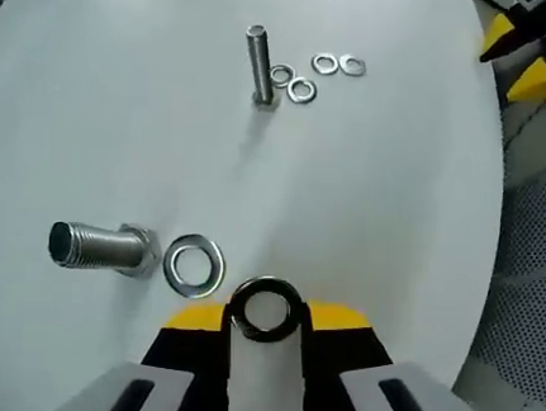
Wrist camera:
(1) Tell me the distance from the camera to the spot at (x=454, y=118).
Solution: Roughly 15.7 cm.
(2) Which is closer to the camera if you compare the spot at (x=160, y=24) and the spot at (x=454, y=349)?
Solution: Going with the spot at (x=454, y=349).
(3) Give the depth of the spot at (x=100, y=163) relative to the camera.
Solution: Close to 16.1 cm.
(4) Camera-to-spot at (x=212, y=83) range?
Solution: About 16.9 cm.
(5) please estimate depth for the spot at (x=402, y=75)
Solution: Its depth is about 16.5 cm.
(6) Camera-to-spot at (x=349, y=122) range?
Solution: It's about 15.9 cm away.
